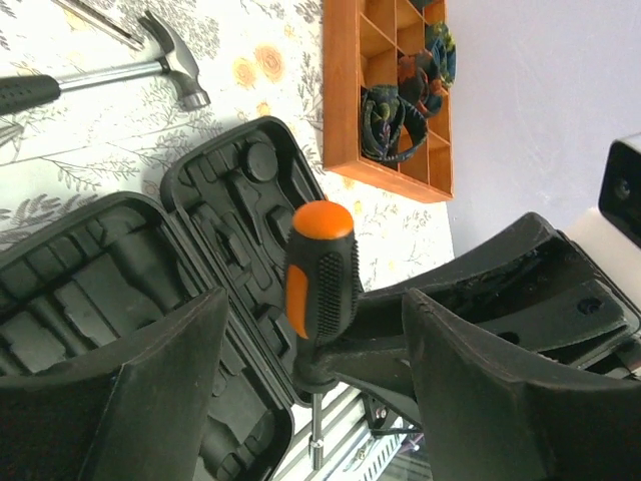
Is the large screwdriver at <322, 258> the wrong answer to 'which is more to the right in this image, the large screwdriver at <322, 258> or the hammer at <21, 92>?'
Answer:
no
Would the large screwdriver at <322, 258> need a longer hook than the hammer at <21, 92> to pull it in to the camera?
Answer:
no
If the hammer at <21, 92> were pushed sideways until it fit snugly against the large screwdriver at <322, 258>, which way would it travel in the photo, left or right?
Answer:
right
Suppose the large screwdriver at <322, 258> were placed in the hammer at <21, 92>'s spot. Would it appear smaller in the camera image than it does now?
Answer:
yes
